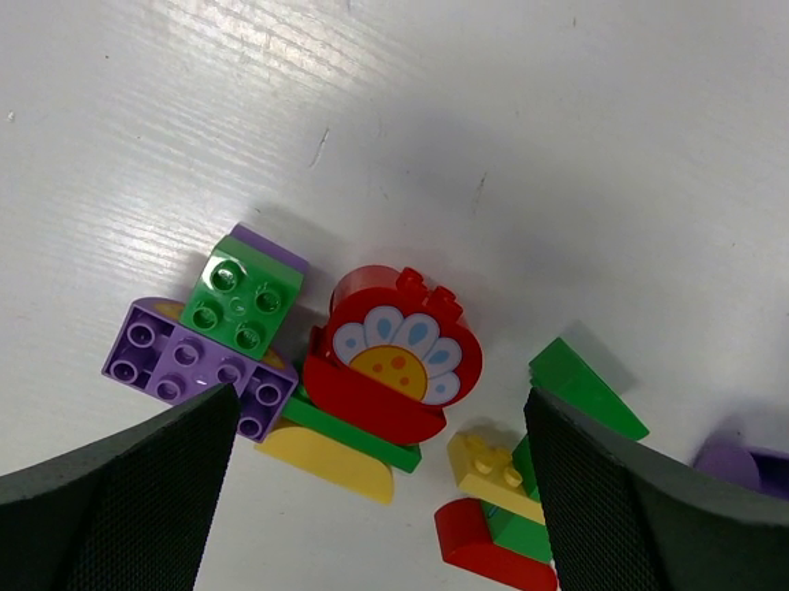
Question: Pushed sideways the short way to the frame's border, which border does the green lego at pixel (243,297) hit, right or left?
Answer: Left.

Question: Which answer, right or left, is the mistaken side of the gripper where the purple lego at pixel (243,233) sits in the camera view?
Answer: Right.

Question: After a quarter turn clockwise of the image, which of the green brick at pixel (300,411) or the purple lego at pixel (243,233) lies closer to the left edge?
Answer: The green brick.

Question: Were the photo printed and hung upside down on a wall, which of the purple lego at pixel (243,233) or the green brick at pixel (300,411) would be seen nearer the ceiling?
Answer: The green brick.

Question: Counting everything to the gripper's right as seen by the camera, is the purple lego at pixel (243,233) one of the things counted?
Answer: No.

